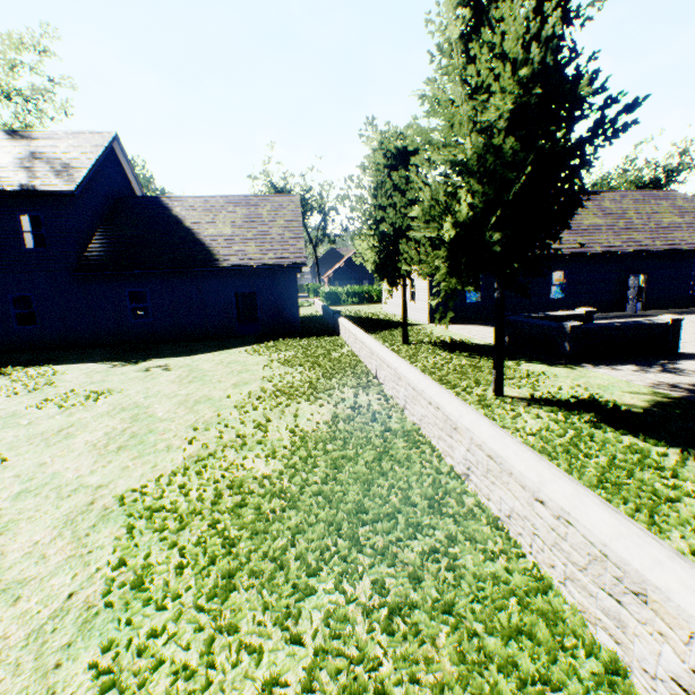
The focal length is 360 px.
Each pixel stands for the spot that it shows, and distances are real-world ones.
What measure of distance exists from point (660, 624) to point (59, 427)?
28.4ft

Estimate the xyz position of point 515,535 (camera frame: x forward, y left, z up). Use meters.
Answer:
(3.41, -1.57, -1.76)

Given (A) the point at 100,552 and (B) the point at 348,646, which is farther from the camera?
(A) the point at 100,552

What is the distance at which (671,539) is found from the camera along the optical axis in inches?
134

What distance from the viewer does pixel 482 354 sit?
446 inches

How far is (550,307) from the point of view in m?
20.4

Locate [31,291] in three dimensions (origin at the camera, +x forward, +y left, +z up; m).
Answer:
(16.59, 14.55, 2.58)

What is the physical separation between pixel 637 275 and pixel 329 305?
24997mm

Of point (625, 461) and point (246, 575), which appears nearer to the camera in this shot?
point (246, 575)

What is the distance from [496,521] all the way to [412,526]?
0.86m

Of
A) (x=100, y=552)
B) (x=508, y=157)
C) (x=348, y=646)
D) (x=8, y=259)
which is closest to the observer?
(x=348, y=646)

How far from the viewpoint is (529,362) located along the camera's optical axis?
10.2 metres

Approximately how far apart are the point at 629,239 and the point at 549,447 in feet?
73.0

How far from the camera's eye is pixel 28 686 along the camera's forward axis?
7.73ft

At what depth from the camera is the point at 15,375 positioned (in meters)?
11.5

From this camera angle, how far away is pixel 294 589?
2974mm

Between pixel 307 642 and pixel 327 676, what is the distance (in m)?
0.28

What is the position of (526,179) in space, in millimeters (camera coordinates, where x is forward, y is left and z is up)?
(5886, -2923, 2739)

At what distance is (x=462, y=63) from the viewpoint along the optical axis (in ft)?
20.7

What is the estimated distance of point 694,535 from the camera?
342 centimetres

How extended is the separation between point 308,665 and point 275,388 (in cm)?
662

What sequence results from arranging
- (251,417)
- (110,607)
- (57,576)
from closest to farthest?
(110,607) → (57,576) → (251,417)

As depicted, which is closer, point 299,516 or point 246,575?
point 246,575
